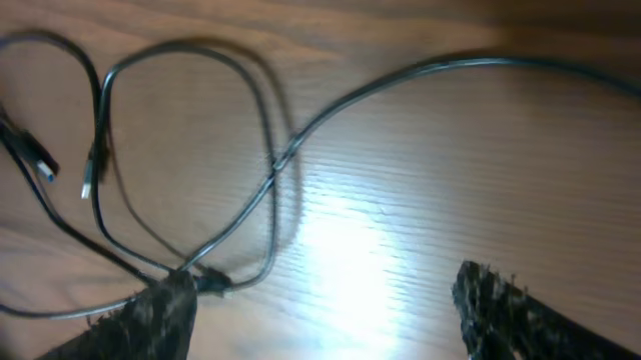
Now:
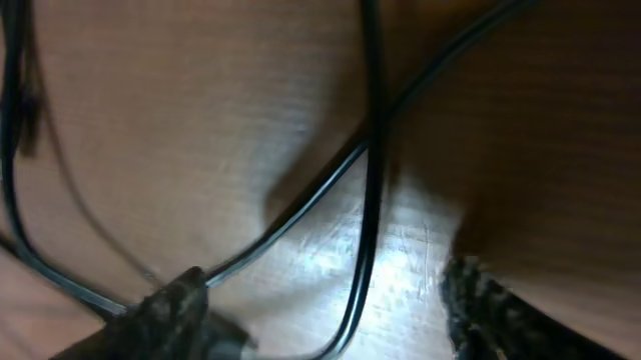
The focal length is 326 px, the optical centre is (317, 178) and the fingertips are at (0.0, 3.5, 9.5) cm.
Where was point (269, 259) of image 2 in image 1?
[240, 232]
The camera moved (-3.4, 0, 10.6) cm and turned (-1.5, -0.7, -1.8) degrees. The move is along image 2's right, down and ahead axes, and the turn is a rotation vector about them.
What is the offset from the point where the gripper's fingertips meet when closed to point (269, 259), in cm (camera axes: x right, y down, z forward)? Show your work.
Match in image 1: (240, 232)
Lens distortion: small
Corrected for the turn = (240, 232) rotated by (1.5, 0.7, 1.8) degrees = (243, 221)
Disparity in y = 221 - 259 = -38 px
Pixels from centre = 221 - 178 = 43 px
Depth = (focal length × move down - pixels from centre × move ahead) / disparity = (326 × 0 - 43 × 10.6) / (-38) = (0 - 455.8) / (-38) = -455.8 / (-38) = 12.0 cm
Right of the camera = (x - centre x) × depth / focal length = (269 - 317) × 12.0 / 326 = -1.8 cm
Down from the camera = (y - centre y) × depth / focal length = (259 - 178) × 12.0 / 326 = 3.0 cm
Offset = (right, down, depth) - fingertips = (-1.8, 3.0, 12.0) - (0.0, 3.5, 9.5) = (-1.8, -0.5, 2.5) cm
Is that point where the fingertips would close? no
